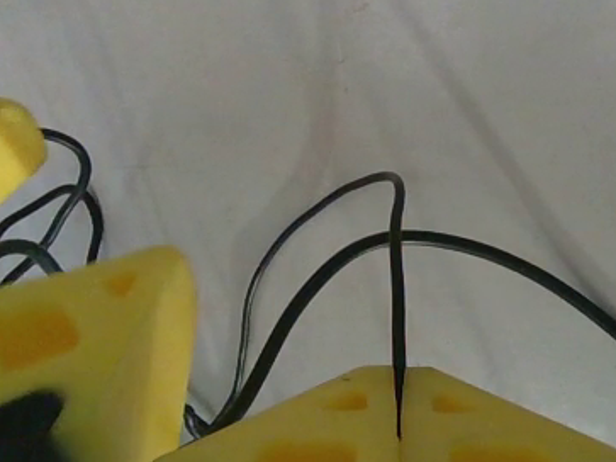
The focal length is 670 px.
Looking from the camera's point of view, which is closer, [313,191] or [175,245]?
[313,191]

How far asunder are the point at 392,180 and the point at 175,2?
7.7 cm

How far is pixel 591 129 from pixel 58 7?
16.3cm

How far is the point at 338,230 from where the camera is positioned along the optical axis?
0.15 m

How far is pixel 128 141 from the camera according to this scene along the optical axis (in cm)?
19.5

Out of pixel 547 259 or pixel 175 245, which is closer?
pixel 547 259

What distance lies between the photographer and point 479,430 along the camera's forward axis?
0.241ft

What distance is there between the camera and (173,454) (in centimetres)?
7.3

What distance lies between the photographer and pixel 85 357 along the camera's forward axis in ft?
0.27

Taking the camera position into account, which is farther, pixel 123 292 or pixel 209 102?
pixel 209 102

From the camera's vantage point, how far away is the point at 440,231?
13.3 cm

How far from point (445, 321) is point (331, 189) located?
0.04 meters

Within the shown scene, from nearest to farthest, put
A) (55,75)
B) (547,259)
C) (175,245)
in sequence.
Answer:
1. (547,259)
2. (175,245)
3. (55,75)

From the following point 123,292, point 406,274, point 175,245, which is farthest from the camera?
point 175,245

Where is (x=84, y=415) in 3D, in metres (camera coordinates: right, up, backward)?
(-0.024, -0.020, -0.078)

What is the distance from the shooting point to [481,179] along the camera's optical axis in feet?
0.41

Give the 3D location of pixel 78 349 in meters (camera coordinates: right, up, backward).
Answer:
(-0.027, -0.014, -0.085)

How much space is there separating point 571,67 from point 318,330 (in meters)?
0.09

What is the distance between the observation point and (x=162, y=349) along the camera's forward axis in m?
0.10

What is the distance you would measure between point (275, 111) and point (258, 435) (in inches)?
3.69

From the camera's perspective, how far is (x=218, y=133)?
170 millimetres

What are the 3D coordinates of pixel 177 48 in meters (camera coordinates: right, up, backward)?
(-0.033, 0.047, -0.173)
